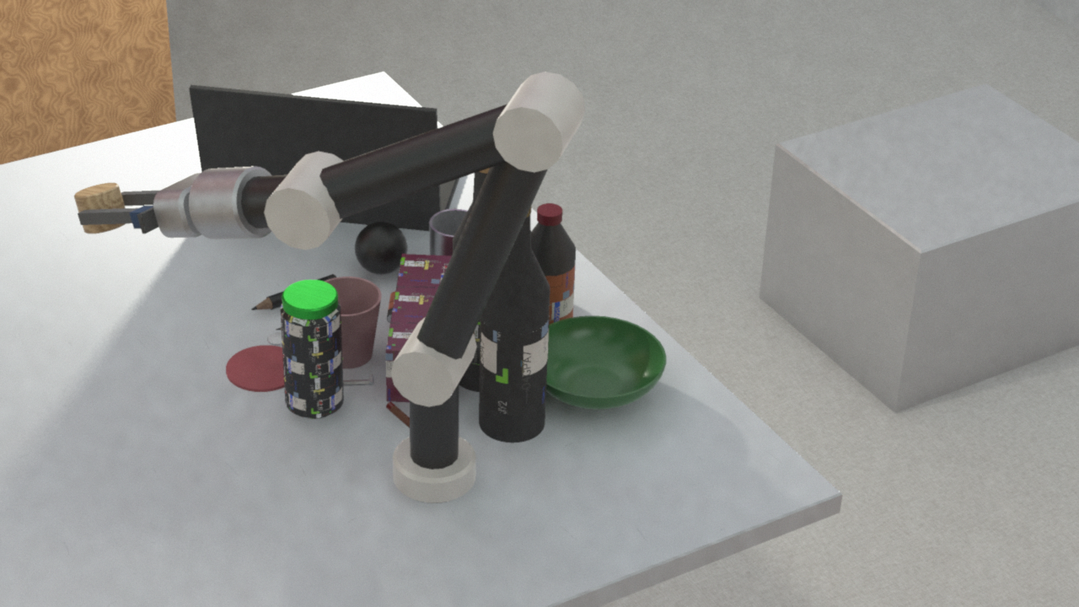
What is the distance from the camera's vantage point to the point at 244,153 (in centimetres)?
259.4

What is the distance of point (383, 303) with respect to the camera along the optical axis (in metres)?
2.504

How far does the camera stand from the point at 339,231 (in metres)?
2.638

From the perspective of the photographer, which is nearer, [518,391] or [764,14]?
[518,391]

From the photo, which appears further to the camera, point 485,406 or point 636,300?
point 636,300

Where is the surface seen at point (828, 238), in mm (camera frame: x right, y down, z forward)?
(552, -125, 3856)

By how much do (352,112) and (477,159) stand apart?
624 mm

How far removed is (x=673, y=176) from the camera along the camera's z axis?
452.7 centimetres

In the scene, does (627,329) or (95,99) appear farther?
(95,99)

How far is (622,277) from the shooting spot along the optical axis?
418.2 cm

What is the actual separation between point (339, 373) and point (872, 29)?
10.401 ft

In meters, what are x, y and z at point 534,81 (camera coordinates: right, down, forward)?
(-0.004, -0.213, 1.933)

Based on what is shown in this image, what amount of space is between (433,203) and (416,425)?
518 millimetres

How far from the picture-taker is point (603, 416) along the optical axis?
2.327m

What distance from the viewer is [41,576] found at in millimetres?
2077

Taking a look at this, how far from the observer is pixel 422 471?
2.179 meters

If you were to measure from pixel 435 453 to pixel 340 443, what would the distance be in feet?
0.496
